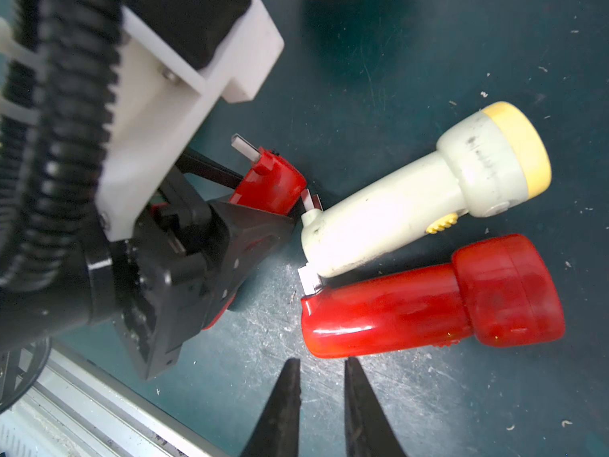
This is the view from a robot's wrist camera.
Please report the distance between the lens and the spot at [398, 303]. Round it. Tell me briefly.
Close to 14 centimeters.

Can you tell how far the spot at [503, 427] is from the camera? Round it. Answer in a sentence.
It's 14 centimeters away.

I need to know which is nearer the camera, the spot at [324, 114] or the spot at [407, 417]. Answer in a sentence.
The spot at [407, 417] is closer.

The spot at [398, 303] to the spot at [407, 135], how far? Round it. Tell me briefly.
About 10 centimeters.

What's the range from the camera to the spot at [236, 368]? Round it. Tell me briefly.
Roughly 21 centimeters from the viewpoint.

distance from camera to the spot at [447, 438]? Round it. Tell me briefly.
15 centimeters, roughly.

